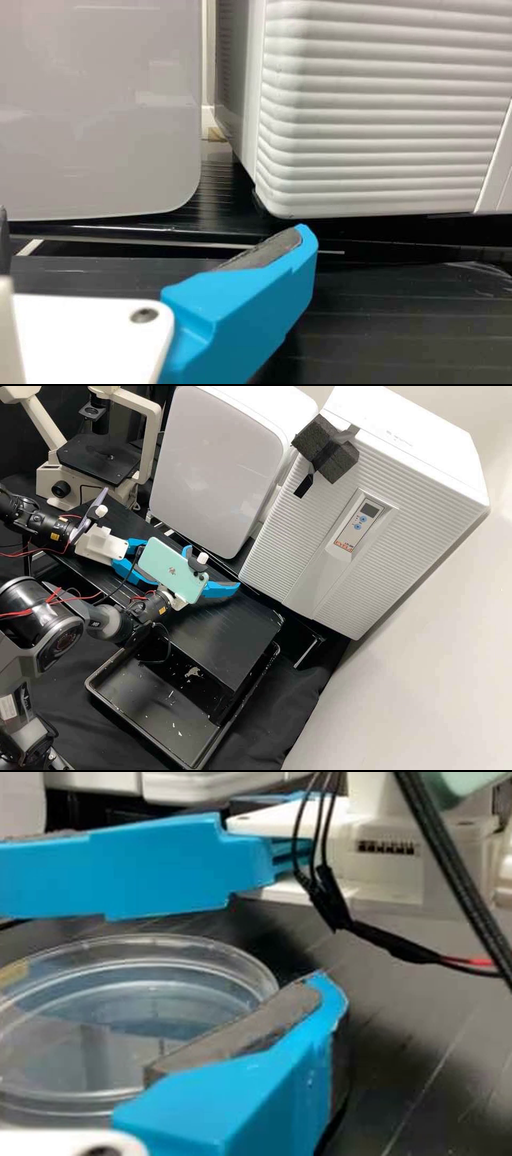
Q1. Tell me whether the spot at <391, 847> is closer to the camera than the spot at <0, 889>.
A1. yes

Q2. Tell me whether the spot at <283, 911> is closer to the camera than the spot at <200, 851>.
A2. no

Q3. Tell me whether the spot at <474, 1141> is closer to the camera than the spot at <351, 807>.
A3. yes

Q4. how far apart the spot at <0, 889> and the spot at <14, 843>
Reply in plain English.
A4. The direct distance between the spot at <0, 889> and the spot at <14, 843> works out to 1.8 centimeters.

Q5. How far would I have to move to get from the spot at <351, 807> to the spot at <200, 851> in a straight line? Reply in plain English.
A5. Between the spot at <351, 807> and the spot at <200, 851>, the distance is 5.4 centimeters.

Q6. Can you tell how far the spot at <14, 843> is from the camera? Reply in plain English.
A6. The range from the camera to the spot at <14, 843> is 22.3 centimeters.

